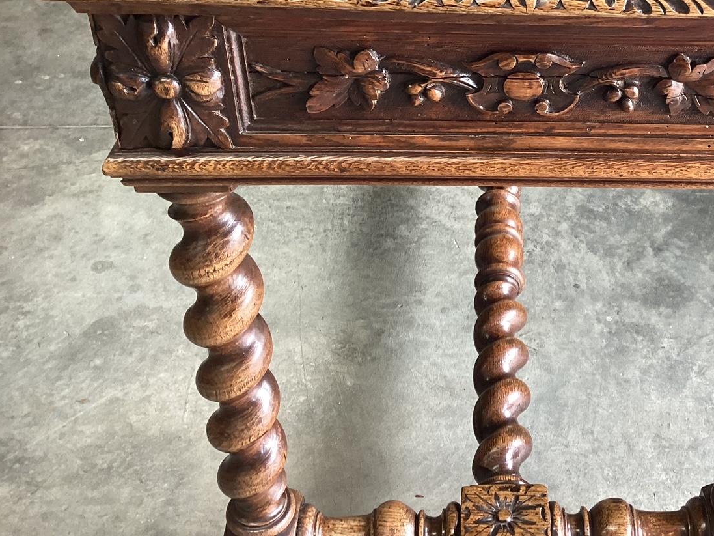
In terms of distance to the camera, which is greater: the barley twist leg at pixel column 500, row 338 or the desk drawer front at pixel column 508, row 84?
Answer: the barley twist leg
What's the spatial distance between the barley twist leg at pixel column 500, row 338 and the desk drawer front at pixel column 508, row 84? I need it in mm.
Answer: 456mm
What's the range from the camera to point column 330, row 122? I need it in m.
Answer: 0.928m
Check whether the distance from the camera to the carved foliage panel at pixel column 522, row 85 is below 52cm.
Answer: no
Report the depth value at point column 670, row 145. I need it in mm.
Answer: 939mm
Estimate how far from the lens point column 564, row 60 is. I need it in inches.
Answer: 35.0in
